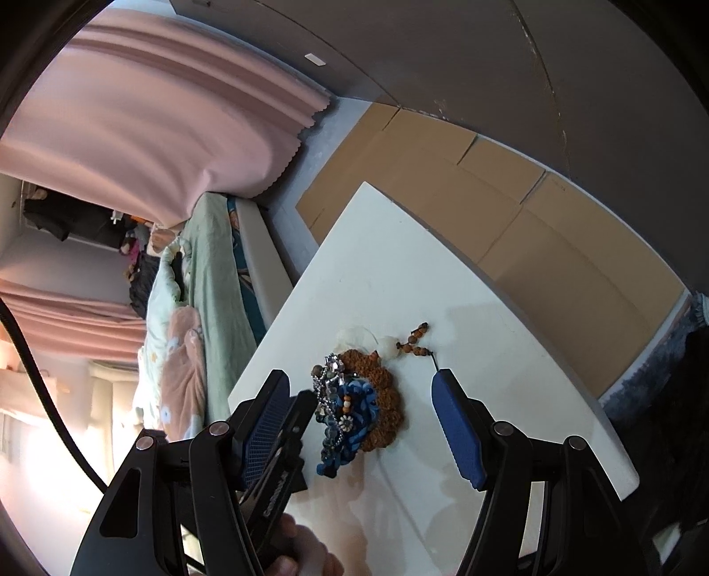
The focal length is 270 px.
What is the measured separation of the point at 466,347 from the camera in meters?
0.175

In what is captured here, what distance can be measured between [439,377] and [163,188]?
1628 millimetres

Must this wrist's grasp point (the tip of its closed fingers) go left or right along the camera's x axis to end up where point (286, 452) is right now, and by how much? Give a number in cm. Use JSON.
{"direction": "left", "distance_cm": 4.7}

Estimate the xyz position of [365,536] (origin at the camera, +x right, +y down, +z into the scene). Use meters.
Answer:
(0.007, 0.226, 0.195)

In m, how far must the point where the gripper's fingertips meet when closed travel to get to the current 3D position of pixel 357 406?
0.094

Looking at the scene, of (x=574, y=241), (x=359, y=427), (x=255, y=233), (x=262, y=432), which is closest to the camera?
(x=262, y=432)

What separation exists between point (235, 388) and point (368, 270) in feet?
1.099

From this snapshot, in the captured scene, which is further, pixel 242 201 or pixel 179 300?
pixel 242 201

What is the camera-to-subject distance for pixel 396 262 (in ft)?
0.761

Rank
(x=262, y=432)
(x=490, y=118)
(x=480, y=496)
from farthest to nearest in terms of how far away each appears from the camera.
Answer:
(x=490, y=118) → (x=480, y=496) → (x=262, y=432)

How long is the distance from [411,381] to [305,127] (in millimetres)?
1592

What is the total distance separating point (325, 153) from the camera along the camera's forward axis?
122.4 centimetres

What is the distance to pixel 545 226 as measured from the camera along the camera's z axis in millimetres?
501

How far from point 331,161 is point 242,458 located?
1322mm

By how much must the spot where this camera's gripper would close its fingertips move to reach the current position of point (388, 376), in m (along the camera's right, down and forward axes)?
(0.023, 0.021, 0.083)

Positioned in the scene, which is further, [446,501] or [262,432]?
[446,501]

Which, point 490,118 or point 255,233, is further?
point 255,233

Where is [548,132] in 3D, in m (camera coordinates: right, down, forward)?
(0.389, -0.354, 0.374)

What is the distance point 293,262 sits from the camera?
1213 millimetres

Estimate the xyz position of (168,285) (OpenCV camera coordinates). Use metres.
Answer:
(-0.678, -0.070, 0.799)

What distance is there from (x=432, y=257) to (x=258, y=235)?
3.569 feet

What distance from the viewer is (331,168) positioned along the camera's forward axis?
1.155 meters

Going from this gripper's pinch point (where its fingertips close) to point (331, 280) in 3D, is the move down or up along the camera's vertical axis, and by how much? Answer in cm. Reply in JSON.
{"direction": "up", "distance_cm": 6.2}

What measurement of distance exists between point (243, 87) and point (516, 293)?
147.5 centimetres

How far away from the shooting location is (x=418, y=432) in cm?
18.9

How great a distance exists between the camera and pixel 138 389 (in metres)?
1.288

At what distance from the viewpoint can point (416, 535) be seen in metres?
0.164
